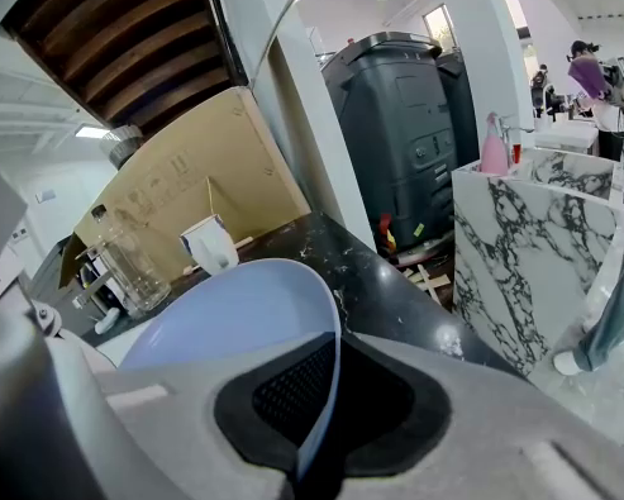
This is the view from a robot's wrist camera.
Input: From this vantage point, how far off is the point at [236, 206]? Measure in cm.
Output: 38.0 centimetres
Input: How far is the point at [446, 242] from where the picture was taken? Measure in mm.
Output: 761 millimetres
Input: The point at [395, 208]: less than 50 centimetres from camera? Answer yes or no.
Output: no
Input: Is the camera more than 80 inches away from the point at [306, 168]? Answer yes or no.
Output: no
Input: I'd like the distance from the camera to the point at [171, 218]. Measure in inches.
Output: 13.8 inches
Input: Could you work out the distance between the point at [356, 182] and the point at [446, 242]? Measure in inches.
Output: 20.9 inches
